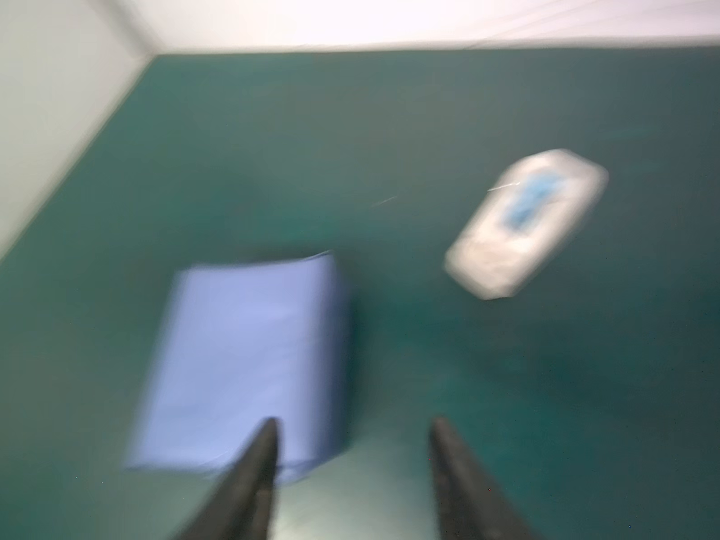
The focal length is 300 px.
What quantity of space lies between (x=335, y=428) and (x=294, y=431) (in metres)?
0.052

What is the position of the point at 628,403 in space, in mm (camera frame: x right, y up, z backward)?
(191, -89, -223)

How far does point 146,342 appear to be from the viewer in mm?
333

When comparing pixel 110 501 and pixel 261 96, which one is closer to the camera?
pixel 110 501

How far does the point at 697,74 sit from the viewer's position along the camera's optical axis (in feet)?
1.035

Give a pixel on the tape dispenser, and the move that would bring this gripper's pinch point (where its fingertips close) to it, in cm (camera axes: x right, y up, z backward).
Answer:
[524, 224], offset (13.8, 8.3, -15.4)

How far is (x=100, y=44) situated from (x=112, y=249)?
44.7cm

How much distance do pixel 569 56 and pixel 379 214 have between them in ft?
0.966

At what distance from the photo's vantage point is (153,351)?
0.327m

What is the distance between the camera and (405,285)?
29.3cm

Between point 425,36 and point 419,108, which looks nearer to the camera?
point 419,108

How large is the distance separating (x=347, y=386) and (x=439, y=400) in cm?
7.7

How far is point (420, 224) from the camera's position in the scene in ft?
1.033

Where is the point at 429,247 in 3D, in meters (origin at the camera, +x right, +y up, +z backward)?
(0.069, 0.022, -0.303)

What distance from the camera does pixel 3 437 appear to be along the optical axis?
0.325 meters

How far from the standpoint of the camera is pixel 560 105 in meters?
0.336

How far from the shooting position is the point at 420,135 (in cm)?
36.2

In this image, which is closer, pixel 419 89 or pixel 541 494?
pixel 541 494
